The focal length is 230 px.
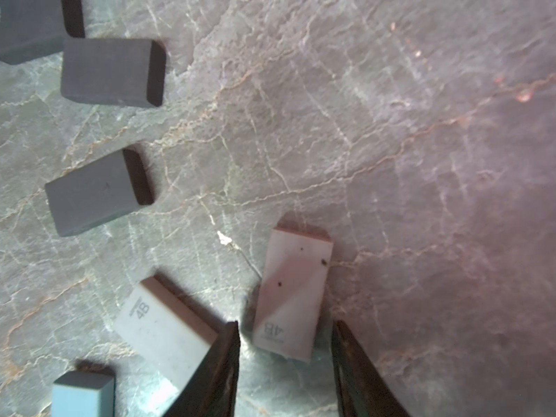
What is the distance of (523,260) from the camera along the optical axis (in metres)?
0.085

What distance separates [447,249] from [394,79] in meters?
0.066

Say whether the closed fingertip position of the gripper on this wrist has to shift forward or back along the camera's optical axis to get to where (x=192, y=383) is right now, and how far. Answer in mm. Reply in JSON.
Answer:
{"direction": "back", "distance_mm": 30}

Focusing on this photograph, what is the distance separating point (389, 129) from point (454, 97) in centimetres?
2.6

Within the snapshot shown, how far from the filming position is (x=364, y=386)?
63 millimetres

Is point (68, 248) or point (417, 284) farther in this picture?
point (68, 248)

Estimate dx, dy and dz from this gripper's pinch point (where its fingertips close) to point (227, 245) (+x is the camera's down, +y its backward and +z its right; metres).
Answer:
(-0.034, -0.010, -0.026)

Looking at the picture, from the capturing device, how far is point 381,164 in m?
0.093

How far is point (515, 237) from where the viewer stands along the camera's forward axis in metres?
0.085

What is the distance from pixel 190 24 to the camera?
0.350ft

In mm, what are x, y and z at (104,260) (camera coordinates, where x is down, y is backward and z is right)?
(24, -118, -85)

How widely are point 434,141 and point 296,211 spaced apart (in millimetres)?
60

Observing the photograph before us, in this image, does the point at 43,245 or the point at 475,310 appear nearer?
the point at 475,310

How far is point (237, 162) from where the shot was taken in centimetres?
10.4

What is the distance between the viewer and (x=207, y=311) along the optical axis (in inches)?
4.28

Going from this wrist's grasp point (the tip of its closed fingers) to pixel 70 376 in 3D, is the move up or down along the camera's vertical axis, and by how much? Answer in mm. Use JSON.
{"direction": "down", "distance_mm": 26}

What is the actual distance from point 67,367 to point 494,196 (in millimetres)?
208

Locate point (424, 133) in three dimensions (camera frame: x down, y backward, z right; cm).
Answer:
(-2.7, -9.0, 5.8)

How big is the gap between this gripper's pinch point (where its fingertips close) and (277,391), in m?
0.027

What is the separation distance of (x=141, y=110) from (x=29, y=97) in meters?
0.066

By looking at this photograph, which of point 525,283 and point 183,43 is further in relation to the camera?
point 183,43

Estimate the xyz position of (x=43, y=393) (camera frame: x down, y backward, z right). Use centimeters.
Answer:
(8.9, -12.7, -12.1)

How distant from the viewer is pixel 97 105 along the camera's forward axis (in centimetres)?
11.7

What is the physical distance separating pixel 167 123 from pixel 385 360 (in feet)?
0.443

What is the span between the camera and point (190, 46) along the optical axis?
4.21 inches
